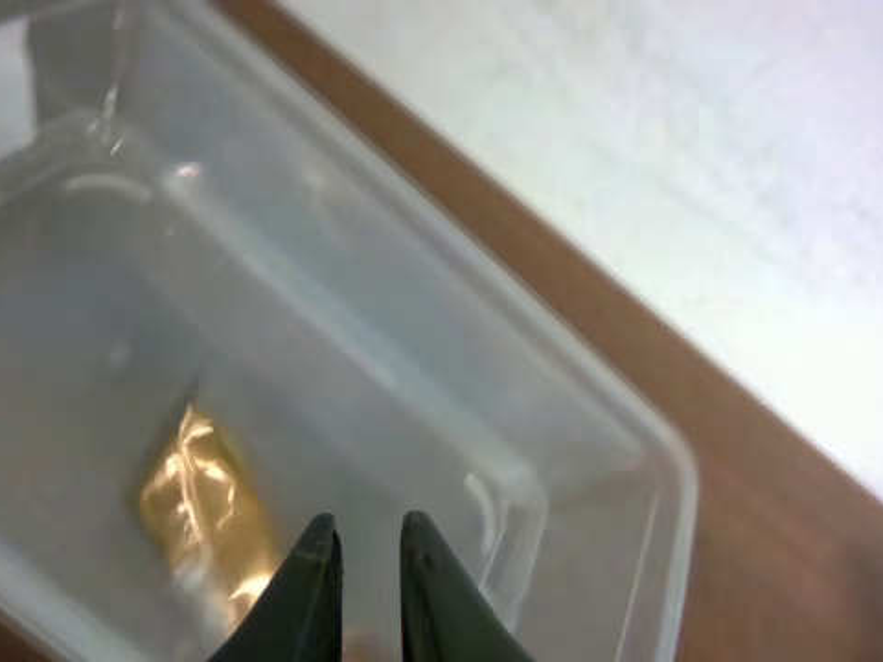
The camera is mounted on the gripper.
How far ahead of the fingertips, in the direction they point, is the brown wrapper in centimeters? Round it. Spell it out. twelve centimetres
Give me the side offset to the brown wrapper, measured from the fingertips. I need it in centimeters. Round it. Spell it out. seven centimetres left
